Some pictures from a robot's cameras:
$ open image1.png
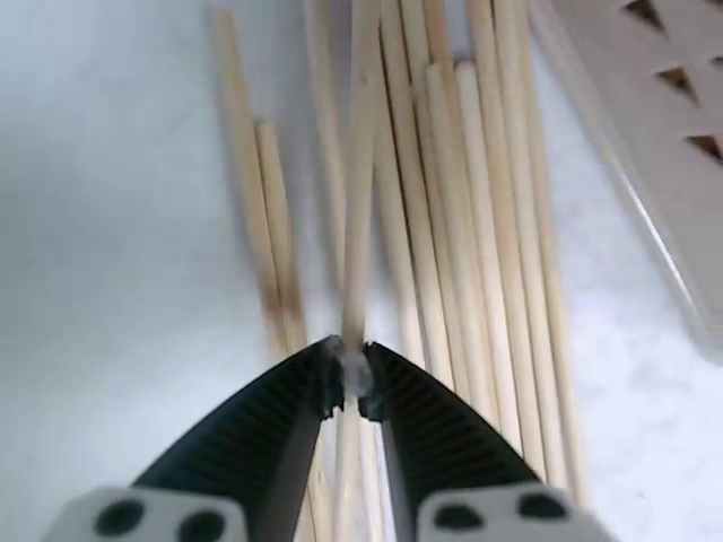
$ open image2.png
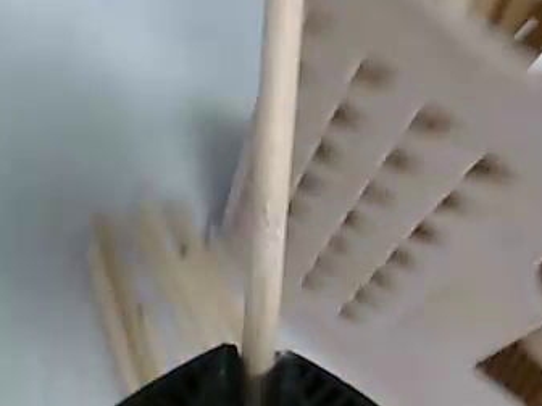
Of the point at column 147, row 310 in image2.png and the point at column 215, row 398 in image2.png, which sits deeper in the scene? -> the point at column 147, row 310 in image2.png
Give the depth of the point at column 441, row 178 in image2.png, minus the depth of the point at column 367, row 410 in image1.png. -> 3.5 centimetres
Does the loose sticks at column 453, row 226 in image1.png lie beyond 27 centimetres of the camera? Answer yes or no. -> no
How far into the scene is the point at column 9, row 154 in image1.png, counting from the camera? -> around 12.0 centimetres
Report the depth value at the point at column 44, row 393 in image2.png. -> around 23.0 centimetres
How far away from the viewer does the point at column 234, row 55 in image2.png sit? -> around 29.4 centimetres
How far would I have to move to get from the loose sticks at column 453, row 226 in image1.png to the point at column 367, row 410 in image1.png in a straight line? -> around 5.2 centimetres
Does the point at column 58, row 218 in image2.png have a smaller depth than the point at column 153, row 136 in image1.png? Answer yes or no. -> no
